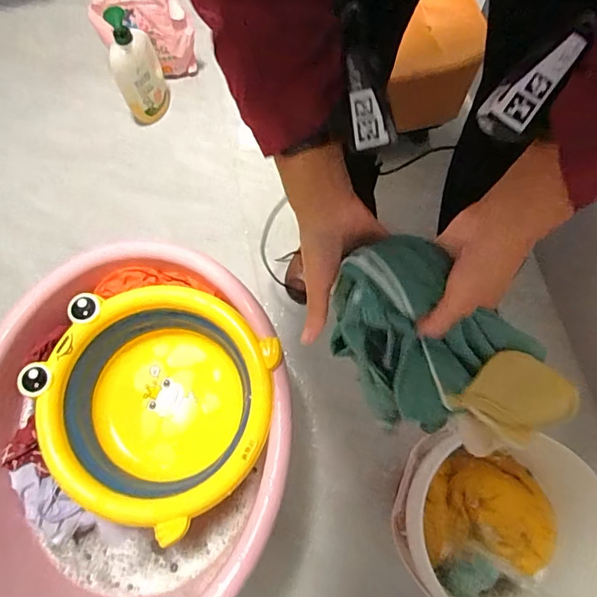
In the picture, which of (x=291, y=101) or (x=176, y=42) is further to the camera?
(x=176, y=42)

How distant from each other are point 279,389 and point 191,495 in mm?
166

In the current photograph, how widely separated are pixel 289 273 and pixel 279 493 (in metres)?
0.496

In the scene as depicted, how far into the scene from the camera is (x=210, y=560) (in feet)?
2.043

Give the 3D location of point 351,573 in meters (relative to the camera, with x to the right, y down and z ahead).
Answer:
(0.095, 0.491, 0.824)

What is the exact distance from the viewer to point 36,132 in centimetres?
107.7

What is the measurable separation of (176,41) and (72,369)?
0.796 meters

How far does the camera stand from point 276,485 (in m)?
0.549

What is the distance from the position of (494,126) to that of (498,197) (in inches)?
1.90

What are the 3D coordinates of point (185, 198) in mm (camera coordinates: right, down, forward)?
(-259, -228, 1057)

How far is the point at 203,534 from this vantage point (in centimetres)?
63.6

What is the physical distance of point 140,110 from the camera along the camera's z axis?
104.5 centimetres

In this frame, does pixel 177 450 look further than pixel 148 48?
No

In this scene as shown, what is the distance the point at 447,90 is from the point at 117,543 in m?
0.948

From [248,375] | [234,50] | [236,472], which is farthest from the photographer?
[248,375]

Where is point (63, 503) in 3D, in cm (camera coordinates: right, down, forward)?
(-32.4, 28.2, 62.9)

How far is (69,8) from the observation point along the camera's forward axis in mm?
1223

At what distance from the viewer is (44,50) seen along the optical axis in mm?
1179

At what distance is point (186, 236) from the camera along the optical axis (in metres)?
1.028

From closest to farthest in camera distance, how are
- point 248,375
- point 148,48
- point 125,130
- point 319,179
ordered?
point 319,179, point 248,375, point 148,48, point 125,130

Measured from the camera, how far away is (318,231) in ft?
1.247

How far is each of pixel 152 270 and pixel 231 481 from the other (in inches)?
13.25

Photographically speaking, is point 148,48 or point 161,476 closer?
point 161,476
